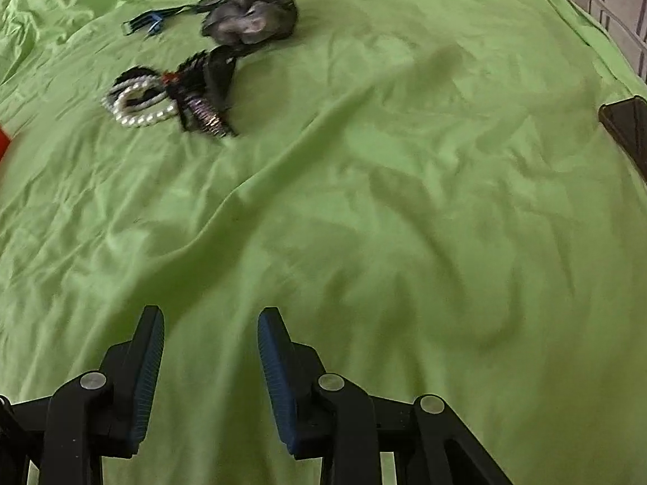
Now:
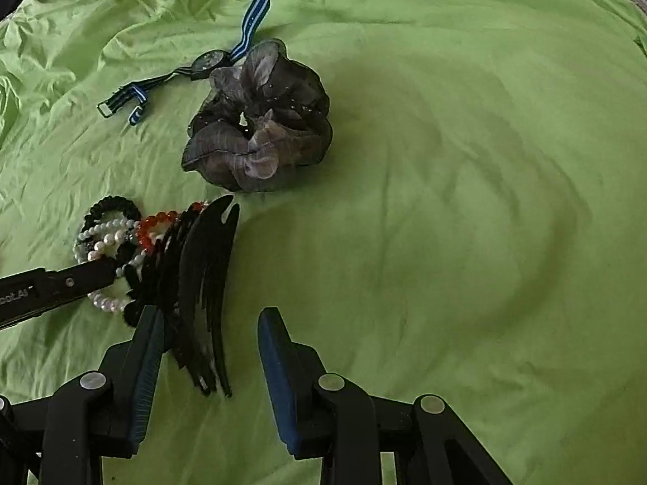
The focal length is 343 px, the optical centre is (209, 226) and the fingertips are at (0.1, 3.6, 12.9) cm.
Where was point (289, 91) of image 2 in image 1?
out of view
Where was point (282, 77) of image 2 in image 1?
out of view
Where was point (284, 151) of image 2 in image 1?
[269, 15]
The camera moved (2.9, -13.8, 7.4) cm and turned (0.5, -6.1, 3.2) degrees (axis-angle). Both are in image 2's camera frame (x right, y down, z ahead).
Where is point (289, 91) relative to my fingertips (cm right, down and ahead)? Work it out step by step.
Same point in image 1: out of view, so can't triangulate
Estimated depth ≈ 18.5 cm
Right of the camera ≈ 4.6 cm
Down from the camera ≈ -7.9 cm
Offset = (right, down, depth) − fingertips = (4.6, -7.9, 18.5) − (0.1, 3.6, 12.9) = (4.5, -11.5, 5.6) cm
Would closing now pinch that exact spot? no
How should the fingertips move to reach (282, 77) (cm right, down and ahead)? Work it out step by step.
Same point in image 1: out of view, so can't triangulate
Estimated depth ≈ 18.6 cm
Right of the camera ≈ 4.3 cm
Down from the camera ≈ -8.8 cm
Offset = (right, down, depth) − fingertips = (4.3, -8.8, 18.6) − (0.1, 3.6, 12.9) = (4.2, -12.4, 5.7) cm
Would closing now pinch that exact spot? no
